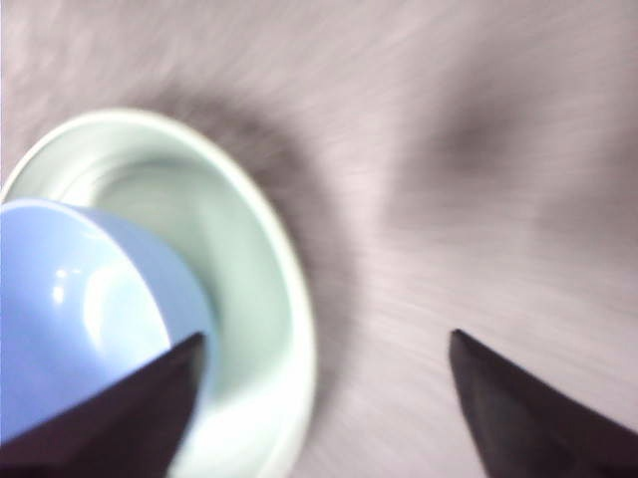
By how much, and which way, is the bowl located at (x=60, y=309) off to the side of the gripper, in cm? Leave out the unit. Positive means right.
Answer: -14.1
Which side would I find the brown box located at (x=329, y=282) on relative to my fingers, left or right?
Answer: can't see any brown box
